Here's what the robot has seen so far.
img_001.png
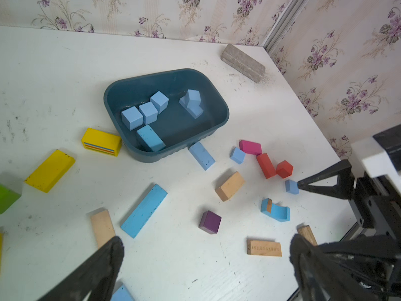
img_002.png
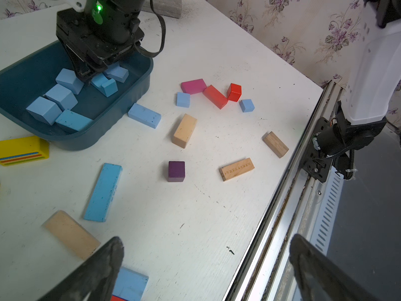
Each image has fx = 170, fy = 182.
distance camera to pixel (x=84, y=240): 253 mm
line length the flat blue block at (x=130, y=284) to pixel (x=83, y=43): 330 mm
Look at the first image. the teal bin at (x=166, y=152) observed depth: 302 mm
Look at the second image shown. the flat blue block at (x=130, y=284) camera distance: 243 mm
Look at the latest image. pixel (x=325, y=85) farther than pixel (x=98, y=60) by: 367 mm
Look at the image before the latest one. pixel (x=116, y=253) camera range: 91 mm
